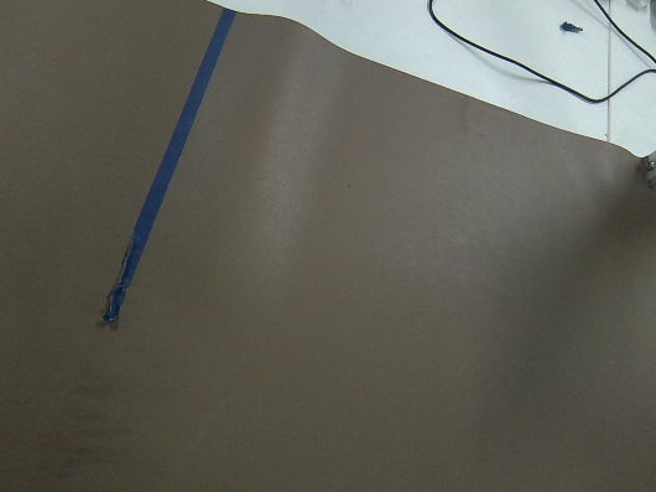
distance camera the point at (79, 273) 0.348 m from the camera.
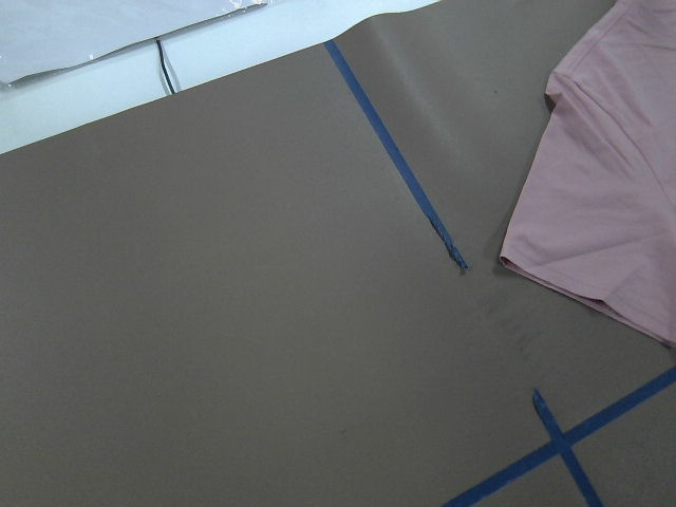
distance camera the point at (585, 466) 0.364 m from the camera.
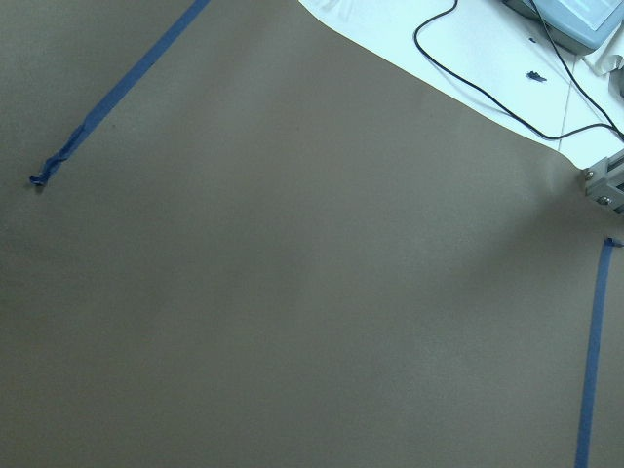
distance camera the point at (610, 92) 0.666 m from the camera.
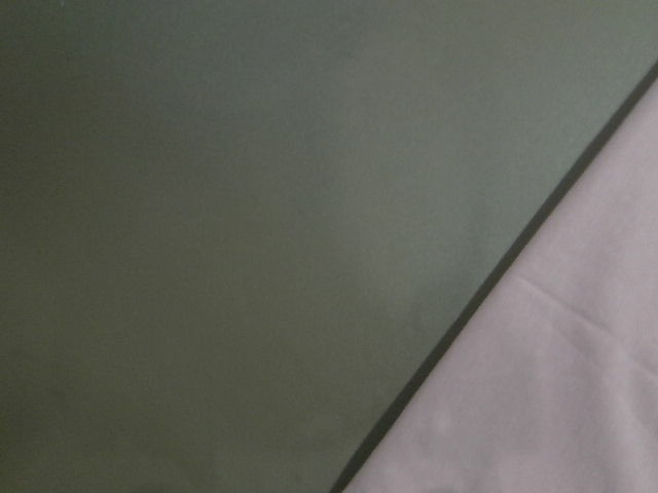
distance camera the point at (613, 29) 0.197 m from the camera.
